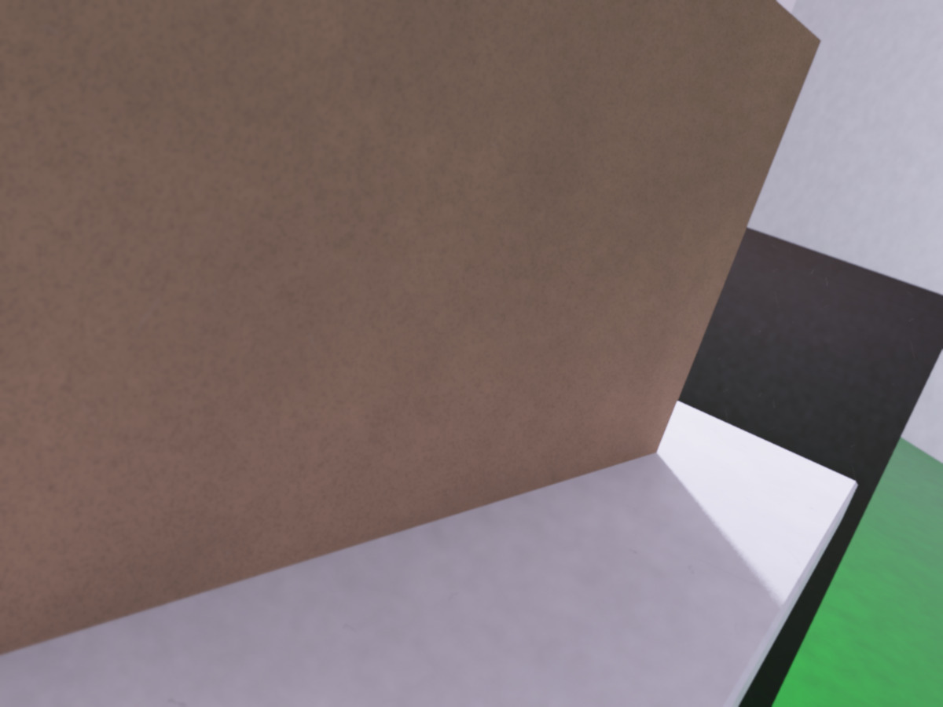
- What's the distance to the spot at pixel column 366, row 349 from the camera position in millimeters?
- 254 mm
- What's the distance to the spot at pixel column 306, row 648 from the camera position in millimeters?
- 234 mm
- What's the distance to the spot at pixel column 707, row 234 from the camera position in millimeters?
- 412 mm
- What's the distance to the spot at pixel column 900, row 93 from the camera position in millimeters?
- 4121 mm
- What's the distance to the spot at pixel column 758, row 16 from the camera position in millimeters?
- 361 mm
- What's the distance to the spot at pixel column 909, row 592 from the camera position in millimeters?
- 2097 mm
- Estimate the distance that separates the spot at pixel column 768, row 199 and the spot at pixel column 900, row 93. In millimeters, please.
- 924 mm
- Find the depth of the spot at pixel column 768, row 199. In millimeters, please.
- 4898 mm
